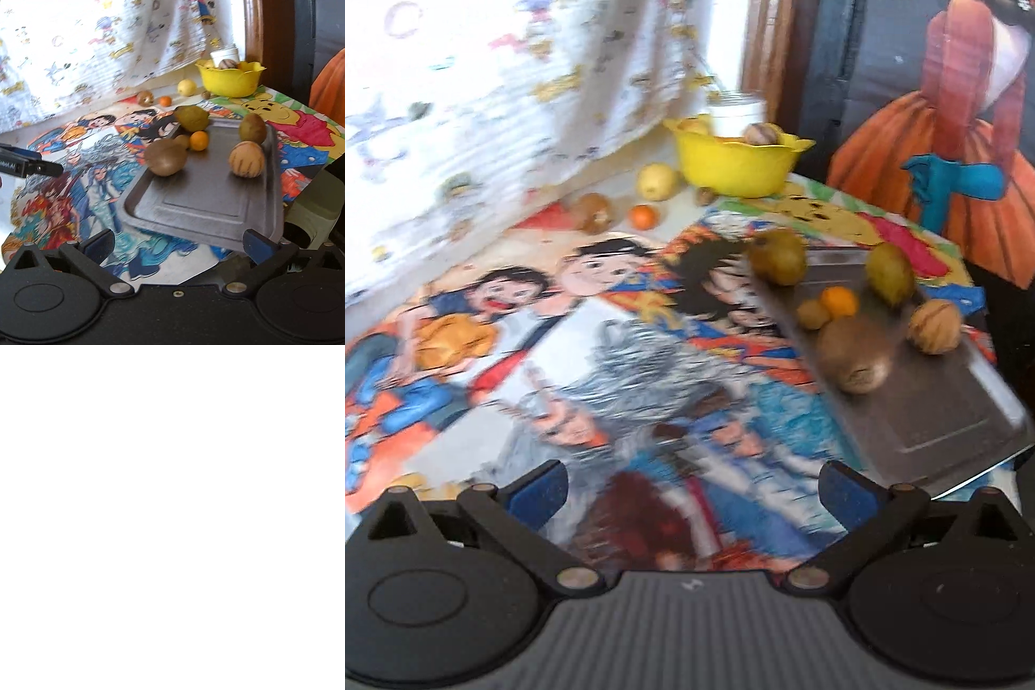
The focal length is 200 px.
Range to the tray @ (203, 207)? Roughly is fine.
Answer:
25cm.
Tell me how far into the scene the spot at (259, 110) sits, measured from the camera. Roughly is fine.
Answer:
47cm.
Is the spot at (183, 186) at a shallower depth than the spot at (118, 71)? Write 1 for yes and 0 for no.
Answer:
1
Which is the more distant of the spot at (146, 225) and the spot at (261, 241)?
Answer:
The spot at (146, 225).
What's the range from the camera to the spot at (113, 47)? Roughly is fine.
Answer:
42cm.
Depth reading at the spot at (330, 201)? Roughly is fine.
Answer:
51cm.
